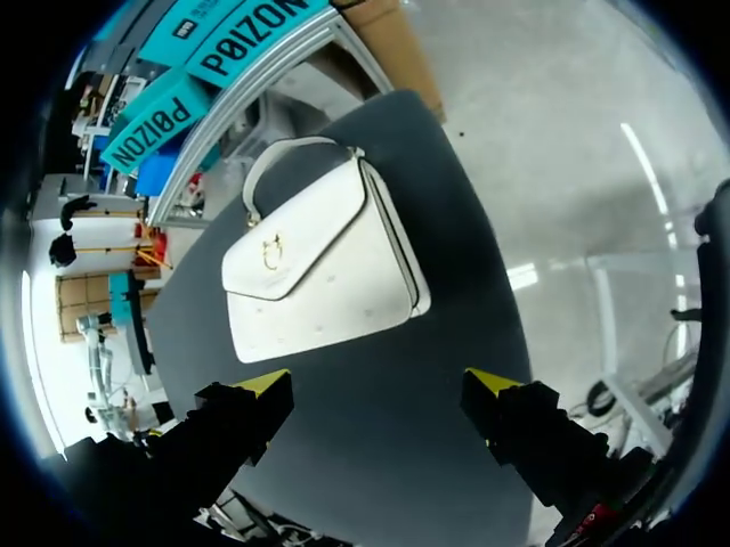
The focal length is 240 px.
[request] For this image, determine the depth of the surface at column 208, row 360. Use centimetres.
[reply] From where the picture was taken, the surface at column 208, row 360 is about 38 cm away.
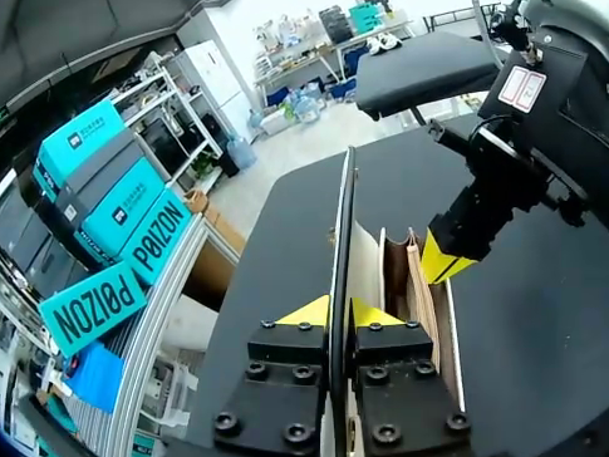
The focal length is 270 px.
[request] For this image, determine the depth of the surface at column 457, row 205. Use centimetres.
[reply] From where the picture was taken, the surface at column 457, row 205 is about 15 cm away.
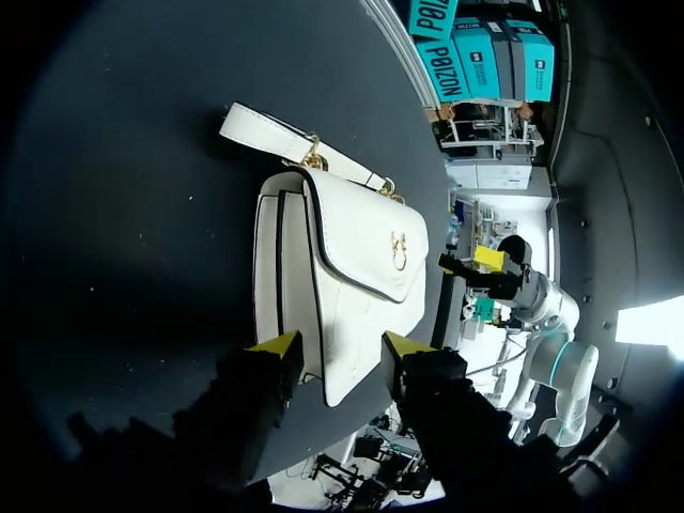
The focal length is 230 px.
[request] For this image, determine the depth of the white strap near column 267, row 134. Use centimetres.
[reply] From where the picture was taken, the white strap near column 267, row 134 is about 11 cm away.
